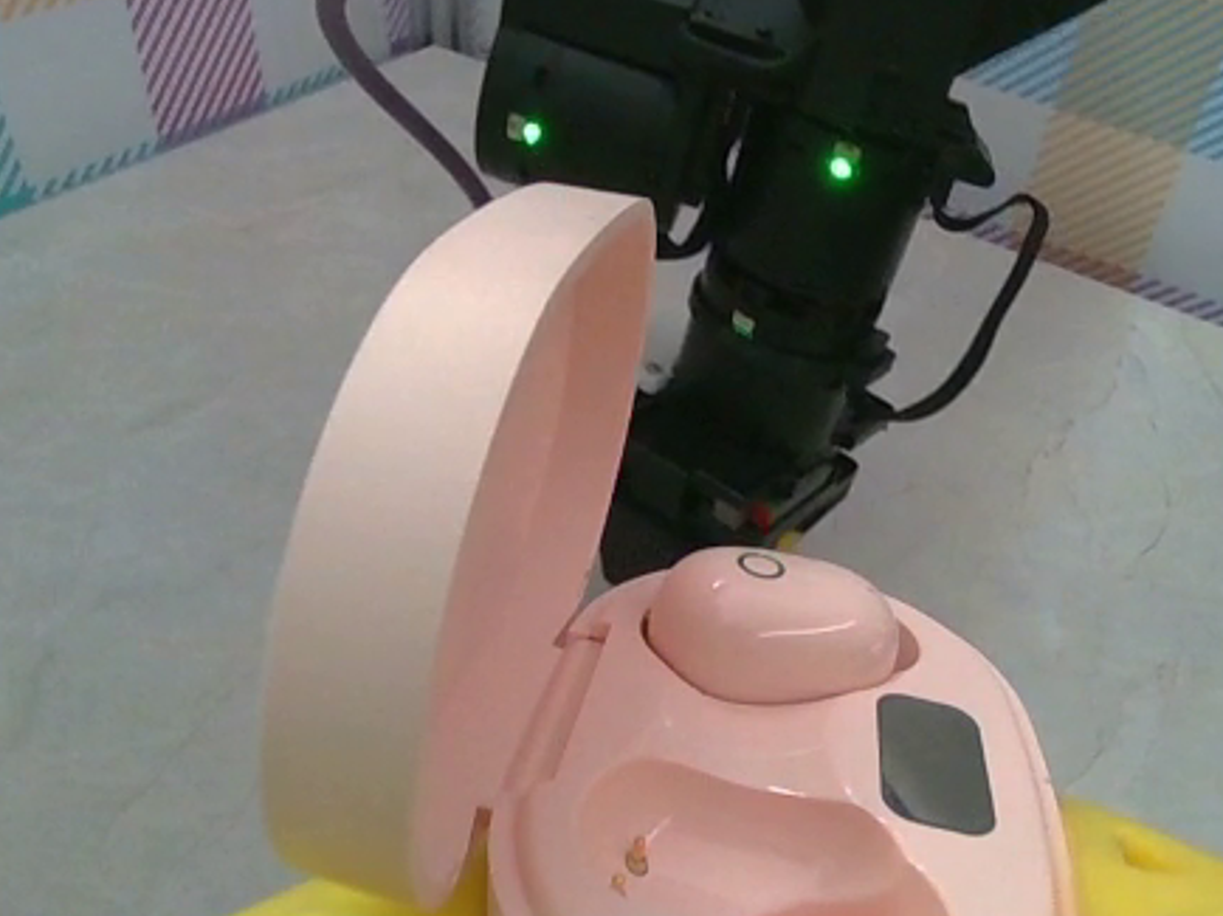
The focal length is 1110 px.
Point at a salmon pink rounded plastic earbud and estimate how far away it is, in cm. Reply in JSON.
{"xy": [770, 621], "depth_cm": 8.4}
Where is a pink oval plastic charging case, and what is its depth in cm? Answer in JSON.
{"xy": [765, 908], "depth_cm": 6.8}
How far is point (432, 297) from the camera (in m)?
0.065
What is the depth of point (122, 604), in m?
0.394
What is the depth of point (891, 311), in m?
0.630
